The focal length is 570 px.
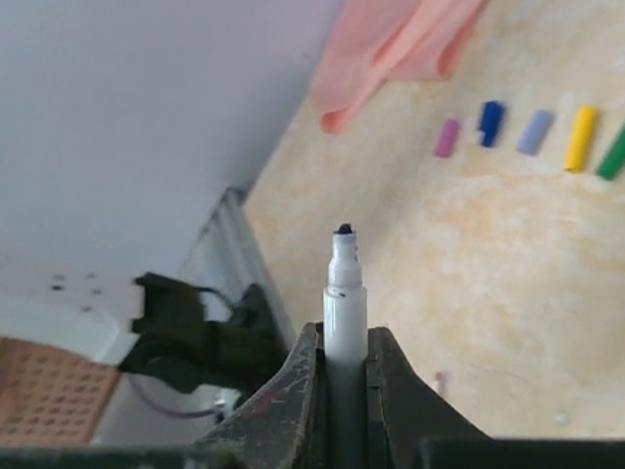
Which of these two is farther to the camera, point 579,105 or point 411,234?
point 411,234

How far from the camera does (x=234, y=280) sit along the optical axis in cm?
71.3

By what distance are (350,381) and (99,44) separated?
0.678m

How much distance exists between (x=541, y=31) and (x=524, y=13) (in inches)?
1.23

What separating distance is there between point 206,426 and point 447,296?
0.371m

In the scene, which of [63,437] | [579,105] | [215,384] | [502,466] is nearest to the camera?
[502,466]

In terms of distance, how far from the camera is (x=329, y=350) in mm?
117

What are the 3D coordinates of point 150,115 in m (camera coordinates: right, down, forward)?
(-0.202, -0.149, 0.743)

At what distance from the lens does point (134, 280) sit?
519mm

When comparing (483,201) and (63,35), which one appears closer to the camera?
(483,201)

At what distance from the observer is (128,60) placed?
701 mm

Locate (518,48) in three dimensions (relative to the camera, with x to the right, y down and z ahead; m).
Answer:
(0.158, -0.142, 0.425)

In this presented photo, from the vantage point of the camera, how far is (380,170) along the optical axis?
0.529 meters

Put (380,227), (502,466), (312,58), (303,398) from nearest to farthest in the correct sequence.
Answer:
(502,466)
(303,398)
(380,227)
(312,58)

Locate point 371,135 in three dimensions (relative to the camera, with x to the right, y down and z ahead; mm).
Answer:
(59, -97, 559)

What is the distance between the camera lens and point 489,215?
1.306 feet

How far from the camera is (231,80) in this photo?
74.9cm

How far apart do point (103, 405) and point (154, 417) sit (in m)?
0.227

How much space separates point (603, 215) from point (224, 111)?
551 mm

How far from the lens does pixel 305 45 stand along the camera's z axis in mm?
751

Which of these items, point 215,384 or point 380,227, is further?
point 215,384

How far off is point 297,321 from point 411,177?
186 millimetres

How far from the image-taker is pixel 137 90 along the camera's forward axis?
0.722m
